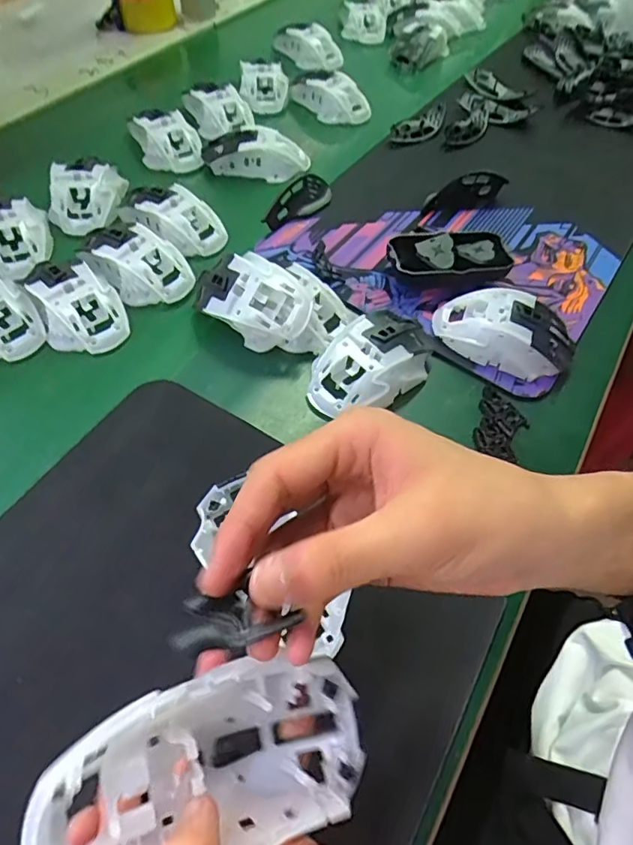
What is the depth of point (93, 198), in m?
0.53
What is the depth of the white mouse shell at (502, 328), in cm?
46.4
